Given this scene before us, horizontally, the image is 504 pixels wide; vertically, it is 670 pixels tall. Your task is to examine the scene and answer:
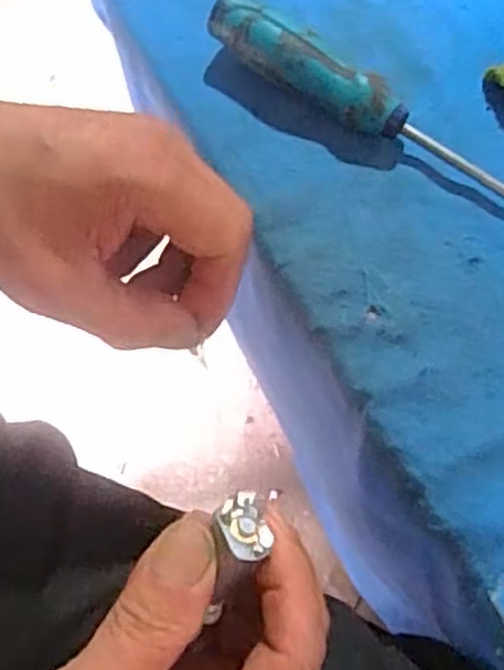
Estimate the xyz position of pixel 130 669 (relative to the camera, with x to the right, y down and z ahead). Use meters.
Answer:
(-0.035, 0.097, 0.235)

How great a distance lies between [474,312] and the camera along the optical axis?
1.089 ft

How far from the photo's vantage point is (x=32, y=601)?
0.36 m

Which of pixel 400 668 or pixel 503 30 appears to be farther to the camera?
pixel 503 30

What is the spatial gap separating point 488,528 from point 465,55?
0.781 ft

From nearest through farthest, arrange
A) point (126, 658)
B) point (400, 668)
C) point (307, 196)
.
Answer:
point (126, 658) → point (400, 668) → point (307, 196)

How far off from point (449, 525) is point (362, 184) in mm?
160

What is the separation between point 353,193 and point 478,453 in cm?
13.3

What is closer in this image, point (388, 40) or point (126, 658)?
point (126, 658)

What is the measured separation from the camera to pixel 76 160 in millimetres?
262

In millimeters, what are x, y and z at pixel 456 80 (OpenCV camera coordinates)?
(104, -130, 379)

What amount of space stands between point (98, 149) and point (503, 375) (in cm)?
18.6

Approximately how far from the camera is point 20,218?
266 millimetres

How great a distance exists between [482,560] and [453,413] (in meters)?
0.06

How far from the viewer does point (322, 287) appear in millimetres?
338

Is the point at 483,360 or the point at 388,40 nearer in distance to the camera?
the point at 483,360

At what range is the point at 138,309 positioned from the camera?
0.945 feet

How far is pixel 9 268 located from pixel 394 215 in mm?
173

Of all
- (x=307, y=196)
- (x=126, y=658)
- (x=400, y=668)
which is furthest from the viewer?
(x=307, y=196)

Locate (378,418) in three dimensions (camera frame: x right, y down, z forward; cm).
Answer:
(5.2, 3.4, 31.7)

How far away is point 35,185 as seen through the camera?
0.852ft

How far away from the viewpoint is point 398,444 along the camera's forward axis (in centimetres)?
31.2

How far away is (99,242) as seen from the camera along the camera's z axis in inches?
10.93
